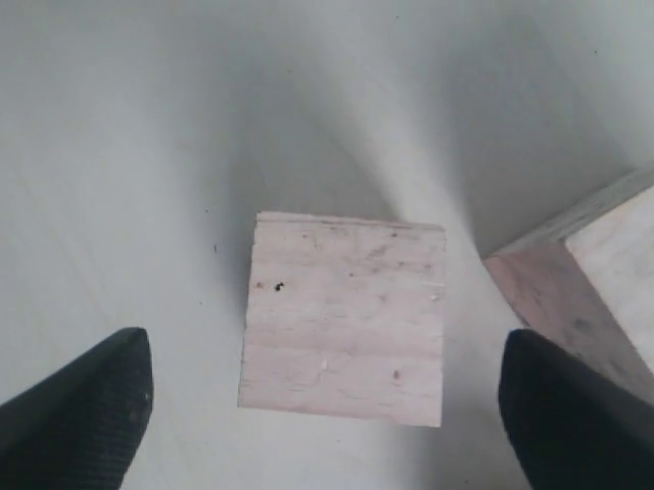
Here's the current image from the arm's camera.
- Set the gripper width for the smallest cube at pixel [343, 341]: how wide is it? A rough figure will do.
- 6 centimeters
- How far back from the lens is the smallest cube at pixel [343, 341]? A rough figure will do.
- 15 centimeters
